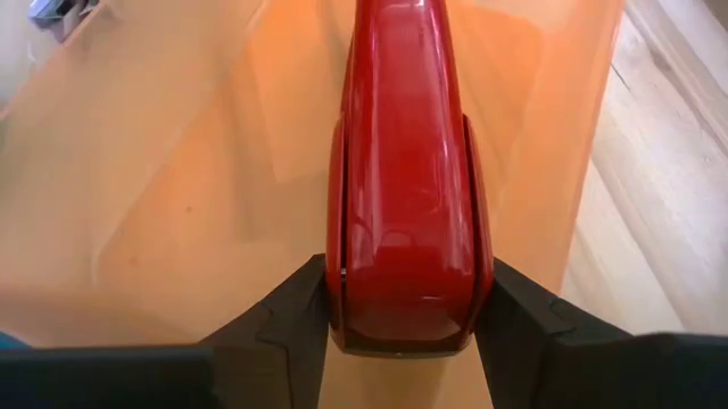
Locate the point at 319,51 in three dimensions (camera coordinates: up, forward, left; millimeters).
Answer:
(93, 220, 25)

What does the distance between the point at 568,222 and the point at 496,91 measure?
81mm

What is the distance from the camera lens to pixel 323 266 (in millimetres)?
93

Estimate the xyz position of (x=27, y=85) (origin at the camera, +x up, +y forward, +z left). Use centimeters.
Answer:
(7.1, 21.4, 19.5)

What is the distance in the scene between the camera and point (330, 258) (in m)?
0.09

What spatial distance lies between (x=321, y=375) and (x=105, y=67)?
0.754 ft

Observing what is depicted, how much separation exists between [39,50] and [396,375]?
278mm

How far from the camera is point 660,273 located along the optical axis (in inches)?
6.68

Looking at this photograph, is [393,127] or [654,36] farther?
[654,36]

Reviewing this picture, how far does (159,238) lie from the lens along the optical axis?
7.08 inches

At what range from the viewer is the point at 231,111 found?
205 millimetres

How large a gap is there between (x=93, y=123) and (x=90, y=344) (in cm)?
11.9

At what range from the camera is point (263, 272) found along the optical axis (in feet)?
0.56

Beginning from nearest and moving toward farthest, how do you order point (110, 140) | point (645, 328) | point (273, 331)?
point (273, 331) → point (645, 328) → point (110, 140)

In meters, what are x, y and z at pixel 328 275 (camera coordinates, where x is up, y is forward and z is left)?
(-0.016, 0.086, 0.008)

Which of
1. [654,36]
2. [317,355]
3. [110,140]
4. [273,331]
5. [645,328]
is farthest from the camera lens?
[654,36]

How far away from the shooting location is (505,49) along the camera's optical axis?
21.7cm

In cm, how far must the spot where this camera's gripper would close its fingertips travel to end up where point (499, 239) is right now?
8.7

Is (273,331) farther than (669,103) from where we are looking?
No

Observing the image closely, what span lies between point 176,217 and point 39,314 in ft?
0.25

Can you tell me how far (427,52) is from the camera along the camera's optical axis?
3.94 inches

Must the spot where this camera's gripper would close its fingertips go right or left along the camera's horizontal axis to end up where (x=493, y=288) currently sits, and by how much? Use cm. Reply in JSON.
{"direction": "right", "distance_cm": 2.0}

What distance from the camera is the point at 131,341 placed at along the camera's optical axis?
0.17 metres

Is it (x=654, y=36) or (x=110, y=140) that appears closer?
(x=110, y=140)

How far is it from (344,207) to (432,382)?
0.10 m

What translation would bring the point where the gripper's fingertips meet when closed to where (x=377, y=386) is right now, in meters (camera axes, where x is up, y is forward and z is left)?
(-0.054, 0.039, 0.004)

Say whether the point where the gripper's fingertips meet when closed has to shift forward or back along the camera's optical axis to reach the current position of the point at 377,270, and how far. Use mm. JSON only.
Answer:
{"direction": "back", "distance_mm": 30}
